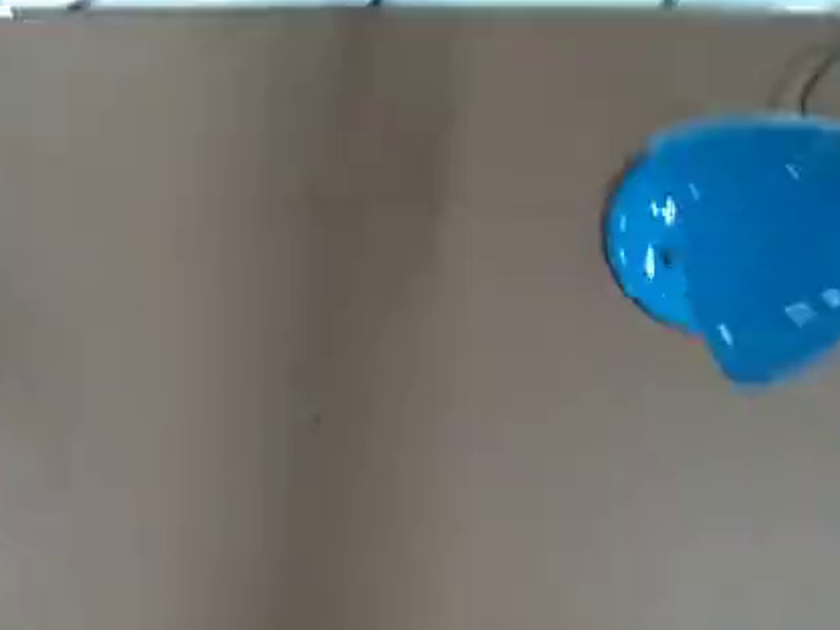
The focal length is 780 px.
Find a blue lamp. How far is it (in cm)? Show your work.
Pixel: (760, 233)
Edge pixels: (769, 116), (799, 366)
Span in pixels = √((799 − 769)² + (366 − 116)²) = 252 px
Real span ≈ 9.1 cm
Distance from the camera = focal length × real span / span in pixels = 780 × 9.1 / 252 = 28.2 cm
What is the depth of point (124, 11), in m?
0.615
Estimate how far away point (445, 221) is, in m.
0.588
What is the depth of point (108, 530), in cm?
62.5
